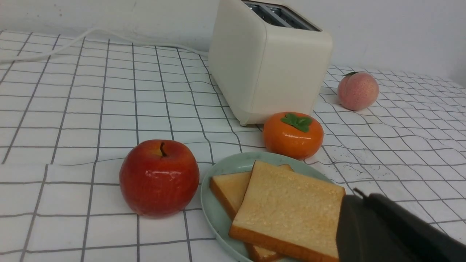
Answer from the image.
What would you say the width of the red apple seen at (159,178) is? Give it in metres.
The red apple seen at (159,178) has a width of 0.078 metres.

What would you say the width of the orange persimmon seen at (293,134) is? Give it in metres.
The orange persimmon seen at (293,134) has a width of 0.087 metres.

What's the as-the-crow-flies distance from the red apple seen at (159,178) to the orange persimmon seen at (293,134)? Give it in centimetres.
The red apple seen at (159,178) and the orange persimmon seen at (293,134) sit about 21.3 centimetres from each other.

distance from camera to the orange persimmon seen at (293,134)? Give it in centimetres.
The orange persimmon seen at (293,134) has a depth from the camera of 45.1 centimetres.

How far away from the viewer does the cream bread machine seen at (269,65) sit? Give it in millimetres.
The cream bread machine seen at (269,65) is at a depth of 449 millimetres.

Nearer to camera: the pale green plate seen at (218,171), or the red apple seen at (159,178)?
Checking the pale green plate seen at (218,171) against the red apple seen at (159,178), the one with less depth is the red apple.

